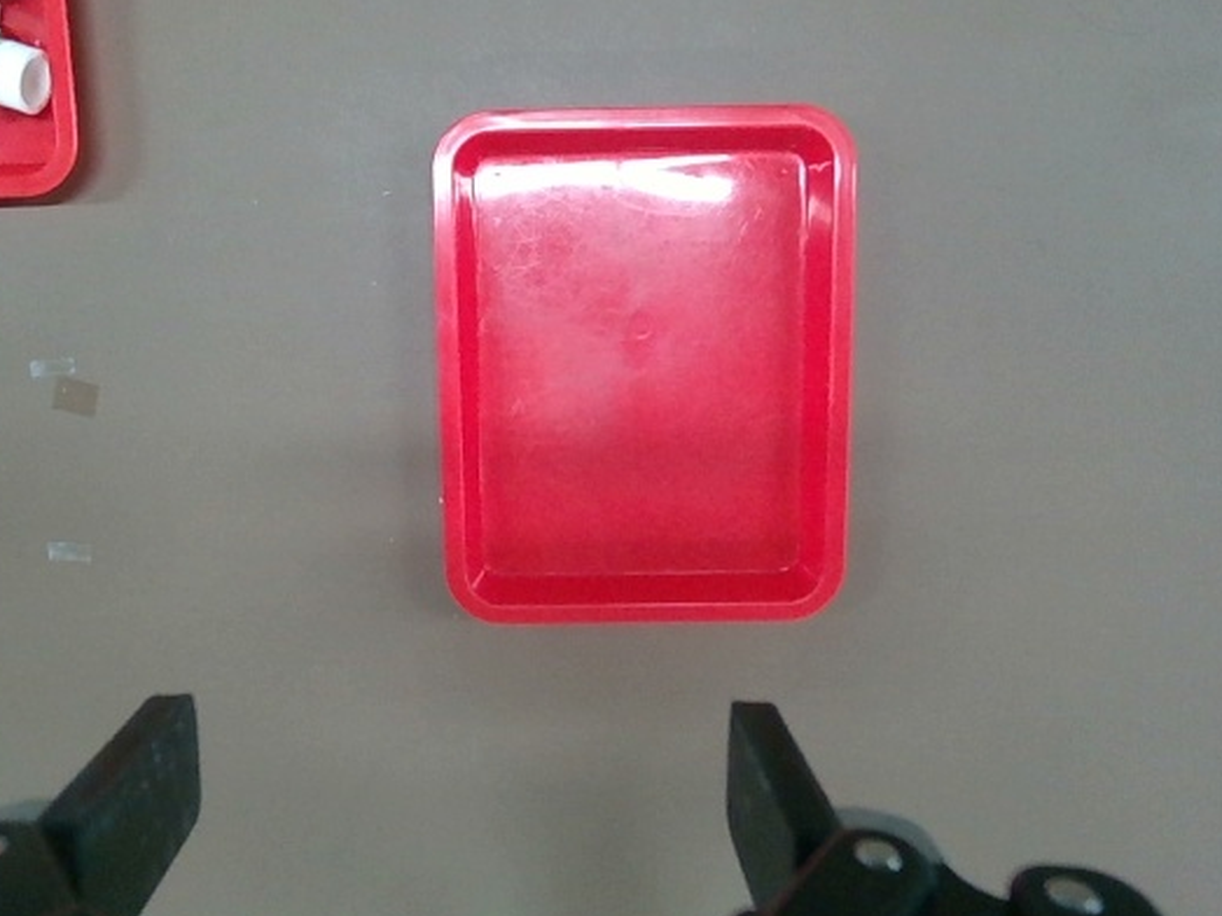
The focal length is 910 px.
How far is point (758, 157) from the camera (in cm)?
58.6
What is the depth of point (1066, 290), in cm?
59.4
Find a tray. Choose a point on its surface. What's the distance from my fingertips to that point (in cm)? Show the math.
Where the fingertips would meet: at (472, 720), depth ~ 16.4 cm
Tray: at (648, 260), depth ~ 59.7 cm
Forward = object depth - fingertip depth = 59.7 - 16.4 = 43.3 cm
Right of the fingertips ~ 8.8 cm
Down from the fingertips ~ -14.6 cm
Straight-line distance = sqrt(forward**2 + right**2 + down**2) = sqrt(43.3**2 + 8.8**2 + (-14.6)**2) = 46.5 cm
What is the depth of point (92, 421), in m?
0.62
